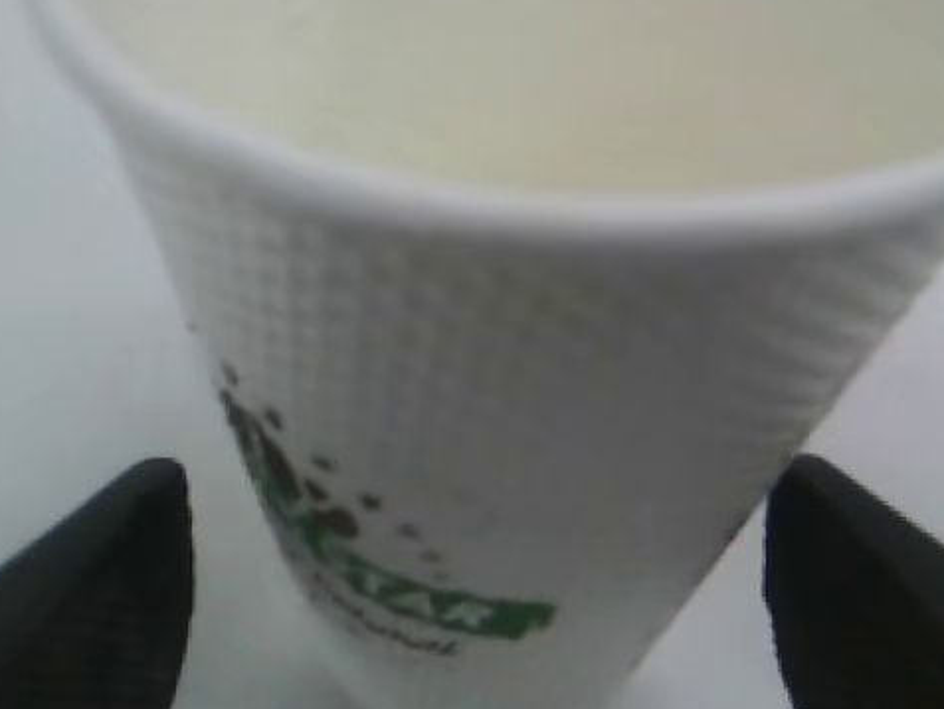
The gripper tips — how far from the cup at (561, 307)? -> 2.4 inches
